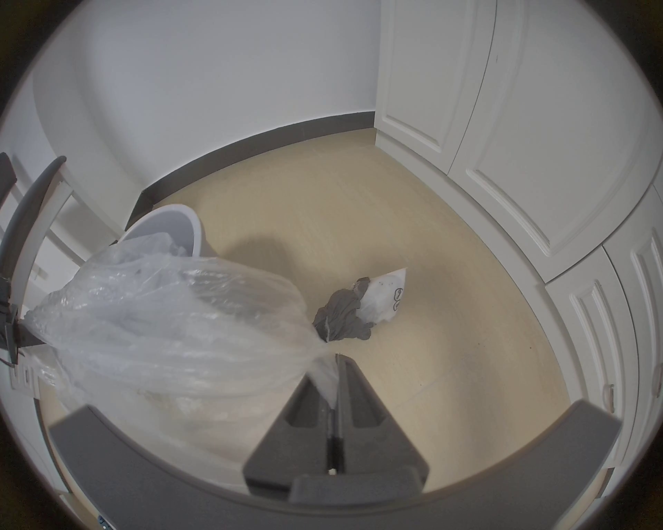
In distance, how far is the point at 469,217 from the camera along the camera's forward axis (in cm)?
43.1

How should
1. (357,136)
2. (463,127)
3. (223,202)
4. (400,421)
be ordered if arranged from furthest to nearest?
1. (357,136)
2. (223,202)
3. (463,127)
4. (400,421)

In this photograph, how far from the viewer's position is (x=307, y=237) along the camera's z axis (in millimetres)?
444

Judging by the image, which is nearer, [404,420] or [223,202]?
[404,420]

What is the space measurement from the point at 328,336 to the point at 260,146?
82.9 cm

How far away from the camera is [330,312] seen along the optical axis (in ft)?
0.831

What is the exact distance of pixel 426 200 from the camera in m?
0.503

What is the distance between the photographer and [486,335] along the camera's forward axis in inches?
11.78

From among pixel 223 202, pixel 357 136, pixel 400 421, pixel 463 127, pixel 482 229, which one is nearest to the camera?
pixel 400 421

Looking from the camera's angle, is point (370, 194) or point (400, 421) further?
point (370, 194)

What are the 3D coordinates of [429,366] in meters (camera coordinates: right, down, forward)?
(0.185, 0.191, 0.286)

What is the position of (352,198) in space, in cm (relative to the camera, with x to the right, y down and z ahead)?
(6.1, -19.9, 51.2)

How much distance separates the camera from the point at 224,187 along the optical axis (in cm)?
59.1

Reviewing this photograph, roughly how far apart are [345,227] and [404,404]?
41.3 centimetres

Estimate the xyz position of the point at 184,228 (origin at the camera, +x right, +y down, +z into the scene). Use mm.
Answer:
(-206, -52, 203)

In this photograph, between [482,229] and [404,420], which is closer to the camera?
[404,420]

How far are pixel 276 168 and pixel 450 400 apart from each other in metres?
0.854

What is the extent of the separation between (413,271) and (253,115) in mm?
818

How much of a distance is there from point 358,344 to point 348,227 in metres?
0.283

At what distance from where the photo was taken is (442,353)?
0.965ft

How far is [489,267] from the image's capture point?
0.380 meters

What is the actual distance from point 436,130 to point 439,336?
1.767 feet

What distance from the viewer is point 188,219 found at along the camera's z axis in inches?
6.81
